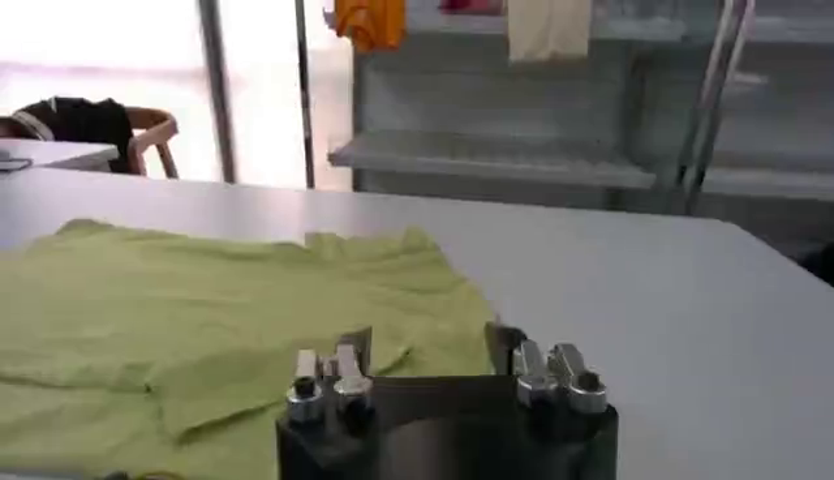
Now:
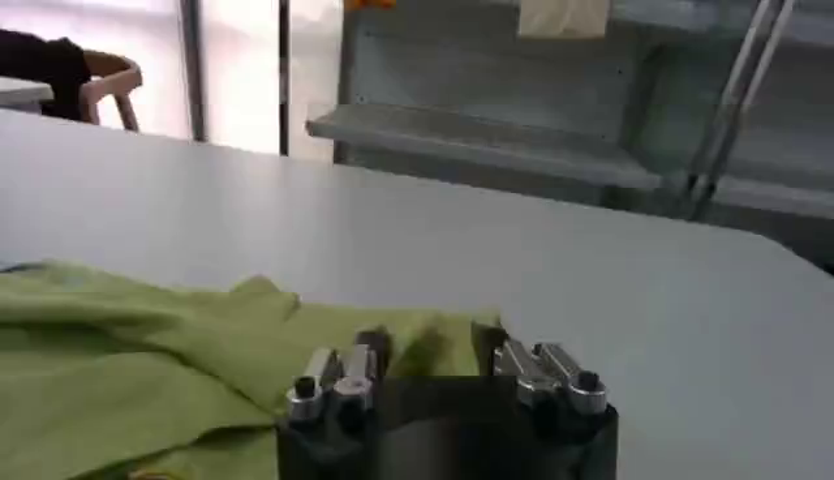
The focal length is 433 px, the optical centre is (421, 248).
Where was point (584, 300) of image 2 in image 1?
[559, 279]
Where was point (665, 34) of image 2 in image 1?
[646, 44]
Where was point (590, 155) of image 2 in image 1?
[588, 161]
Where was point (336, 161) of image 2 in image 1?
[355, 188]
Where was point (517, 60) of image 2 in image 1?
[513, 80]
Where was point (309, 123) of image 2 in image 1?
[330, 155]
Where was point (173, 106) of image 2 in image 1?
[205, 149]
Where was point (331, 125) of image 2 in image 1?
[349, 155]
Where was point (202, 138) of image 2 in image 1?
[233, 179]
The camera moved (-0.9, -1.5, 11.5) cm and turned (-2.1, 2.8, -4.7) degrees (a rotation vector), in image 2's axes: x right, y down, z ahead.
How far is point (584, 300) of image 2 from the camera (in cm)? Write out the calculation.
Same point in image 1: (559, 279)
Lens distortion: small
Without the rotation = (559, 279) rotated by (2.1, -2.8, 4.7) degrees = (533, 273)
Parallax in x = 533 − 584 = -51 px
Pixels from centre = 533 − 421 = 112 px
Depth = (focal length × move right − pixels from centre × move ahead) ÷ parallax = (433 × (-0.9) − 112 × 11.5) ÷ (-51) = (-389.7 − 1288) ÷ (-51) = -1677.7 ÷ (-51) = 32.9 cm
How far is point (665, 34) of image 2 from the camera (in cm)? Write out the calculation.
Same point in image 1: (646, 44)
Lens distortion: small
Without the rotation = (646, 44) rotated by (2.1, -2.8, 4.7) degrees = (640, 48)
Parallax in x = 640 − 665 = -25 px
Pixels from centre = 640 − 421 = 219 px
Depth = (focal length × move right − pixels from centre × move ahead) ÷ parallax = (433 × (-0.9) − 219 × 11.5) ÷ (-25) = (-389.7 − 2518.5) ÷ (-25) = -2908.2 ÷ (-25) = 116.3 cm
